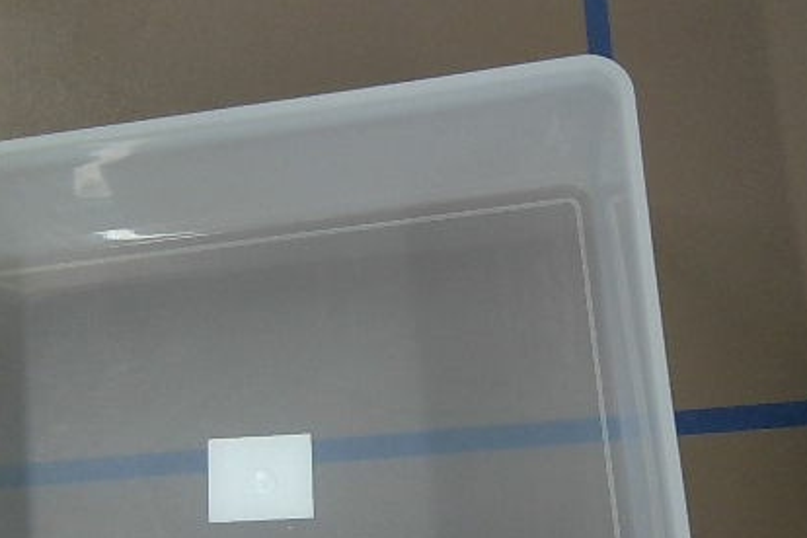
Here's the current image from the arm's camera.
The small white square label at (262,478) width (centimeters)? Roughly 4.6 cm.
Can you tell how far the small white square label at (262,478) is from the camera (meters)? Roughly 0.383 m.
